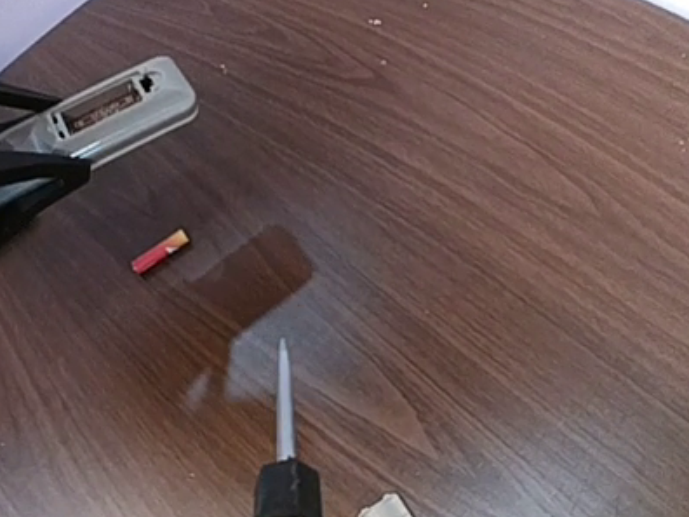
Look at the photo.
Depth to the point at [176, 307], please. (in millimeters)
379 mm or so.
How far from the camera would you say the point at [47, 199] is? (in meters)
Depth: 0.281 m.
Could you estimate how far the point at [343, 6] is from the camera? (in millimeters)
Roughly 515 mm from the viewpoint.
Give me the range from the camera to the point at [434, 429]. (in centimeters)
Close to 31.3 cm.
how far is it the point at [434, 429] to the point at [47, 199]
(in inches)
Looks like 9.5 in.
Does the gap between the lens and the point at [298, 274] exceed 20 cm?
yep
